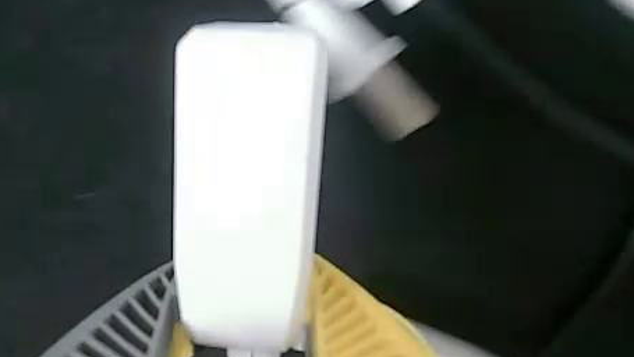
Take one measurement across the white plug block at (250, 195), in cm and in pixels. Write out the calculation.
Real size ≈ 2.3 cm
Opposite edges: (174, 194), (316, 196)
Apparent size = √((316 - 174)² + (196 - 194)²) = 142 px
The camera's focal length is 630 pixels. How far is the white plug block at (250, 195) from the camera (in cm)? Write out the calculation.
Depth = focal length × real size / apparent size = 630 × 2.3 / 142 = 10.2 cm
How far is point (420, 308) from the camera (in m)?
0.170
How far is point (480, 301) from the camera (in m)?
0.168
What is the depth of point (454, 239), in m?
0.165
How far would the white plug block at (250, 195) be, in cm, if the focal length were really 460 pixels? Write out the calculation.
Depth = focal length × real size / apparent size = 460 × 2.3 / 142 = 7.5 cm
